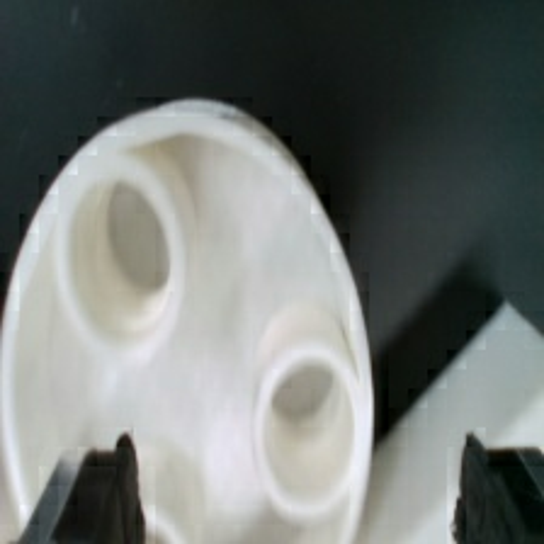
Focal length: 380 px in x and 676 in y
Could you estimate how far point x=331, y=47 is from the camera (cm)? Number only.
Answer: 12.3
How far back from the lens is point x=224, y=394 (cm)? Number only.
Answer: 13.4
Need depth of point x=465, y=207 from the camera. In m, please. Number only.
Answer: 0.134
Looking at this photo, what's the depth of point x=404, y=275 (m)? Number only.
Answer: 0.138
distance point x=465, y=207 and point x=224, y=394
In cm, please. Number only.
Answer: 9.2
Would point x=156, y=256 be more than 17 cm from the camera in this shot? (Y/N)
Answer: N.
